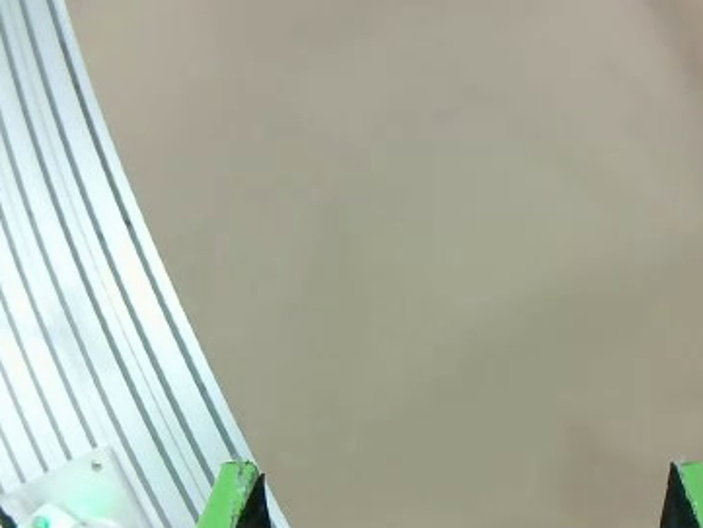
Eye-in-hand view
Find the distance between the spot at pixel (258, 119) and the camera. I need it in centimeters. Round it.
Somewhere near 50 centimeters.

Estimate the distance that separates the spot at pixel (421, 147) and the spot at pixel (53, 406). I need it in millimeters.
Just about 418 millimeters.

